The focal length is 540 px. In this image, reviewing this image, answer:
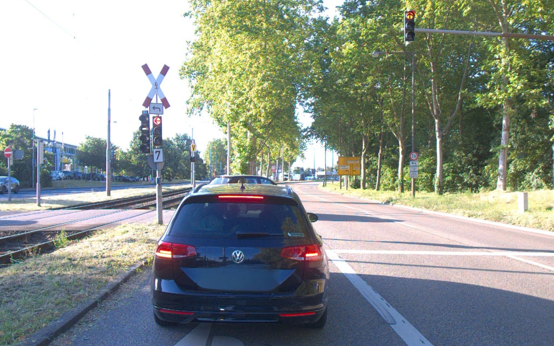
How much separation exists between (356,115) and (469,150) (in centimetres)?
2731

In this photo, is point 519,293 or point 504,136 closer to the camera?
point 519,293

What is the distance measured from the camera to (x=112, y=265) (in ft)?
27.6

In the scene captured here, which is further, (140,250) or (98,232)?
(98,232)

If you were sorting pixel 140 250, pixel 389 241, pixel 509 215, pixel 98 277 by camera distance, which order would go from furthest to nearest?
pixel 509 215
pixel 389 241
pixel 140 250
pixel 98 277

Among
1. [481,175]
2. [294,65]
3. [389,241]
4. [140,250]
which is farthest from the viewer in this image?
[481,175]

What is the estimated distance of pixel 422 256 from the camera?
1096 centimetres

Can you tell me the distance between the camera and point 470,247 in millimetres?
12687

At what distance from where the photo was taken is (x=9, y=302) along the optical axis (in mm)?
6026

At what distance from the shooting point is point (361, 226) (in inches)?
714

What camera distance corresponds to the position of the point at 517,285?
8.11 metres

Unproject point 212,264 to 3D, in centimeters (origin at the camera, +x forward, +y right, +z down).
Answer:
(465, -56, 76)

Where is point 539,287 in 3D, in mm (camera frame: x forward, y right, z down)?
(8053, 3914, 1623)

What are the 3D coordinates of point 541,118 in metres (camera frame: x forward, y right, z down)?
(39.50, 19.23, -3.76)

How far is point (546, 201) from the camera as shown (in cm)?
2388

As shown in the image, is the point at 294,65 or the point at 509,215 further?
the point at 294,65

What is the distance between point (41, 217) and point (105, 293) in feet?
51.3

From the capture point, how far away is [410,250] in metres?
11.9

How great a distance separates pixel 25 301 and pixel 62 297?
0.45 m

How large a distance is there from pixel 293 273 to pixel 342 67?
4458 cm

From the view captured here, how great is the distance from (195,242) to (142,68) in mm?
11606

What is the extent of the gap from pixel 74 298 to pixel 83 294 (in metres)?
0.21

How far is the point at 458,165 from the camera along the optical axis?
52392mm
